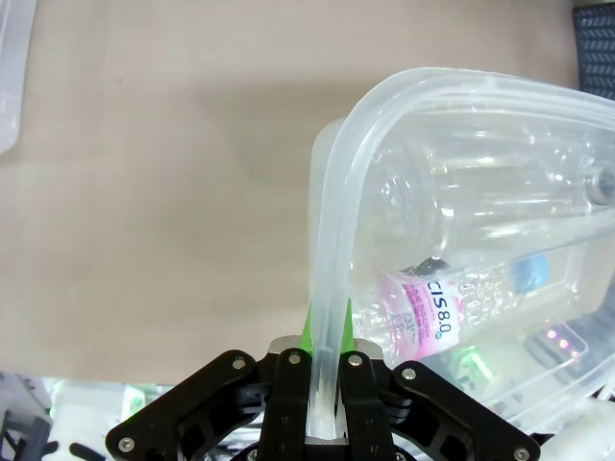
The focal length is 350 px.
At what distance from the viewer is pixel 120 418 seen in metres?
0.45

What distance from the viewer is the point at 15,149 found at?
24.5 cm

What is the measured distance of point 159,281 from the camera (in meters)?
0.33

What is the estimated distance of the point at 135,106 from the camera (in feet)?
0.87

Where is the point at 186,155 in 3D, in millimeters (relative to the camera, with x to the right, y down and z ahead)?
(-108, -72, 293)

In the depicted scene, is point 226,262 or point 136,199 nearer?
point 136,199

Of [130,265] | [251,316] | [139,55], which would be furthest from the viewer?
[251,316]

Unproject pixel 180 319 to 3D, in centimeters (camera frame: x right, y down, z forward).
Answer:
(-13.6, 8.9, 34.9)

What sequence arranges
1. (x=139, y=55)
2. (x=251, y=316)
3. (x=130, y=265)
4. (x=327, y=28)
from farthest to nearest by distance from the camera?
(x=251, y=316)
(x=130, y=265)
(x=327, y=28)
(x=139, y=55)

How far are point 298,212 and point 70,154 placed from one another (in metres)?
0.23

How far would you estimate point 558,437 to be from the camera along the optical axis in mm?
426

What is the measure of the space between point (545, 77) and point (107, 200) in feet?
1.74

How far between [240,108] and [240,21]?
3.15 inches

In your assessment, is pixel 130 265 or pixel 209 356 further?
pixel 209 356

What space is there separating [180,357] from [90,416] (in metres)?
0.23

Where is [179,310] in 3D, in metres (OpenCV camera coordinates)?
(-0.135, 0.079, 0.344)

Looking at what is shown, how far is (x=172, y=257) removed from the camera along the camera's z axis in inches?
12.72

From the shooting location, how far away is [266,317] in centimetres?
37.1

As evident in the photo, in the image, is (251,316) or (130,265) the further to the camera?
(251,316)

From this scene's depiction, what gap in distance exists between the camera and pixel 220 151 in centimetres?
29.9

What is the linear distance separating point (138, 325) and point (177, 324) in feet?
0.14

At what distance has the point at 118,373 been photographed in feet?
1.17
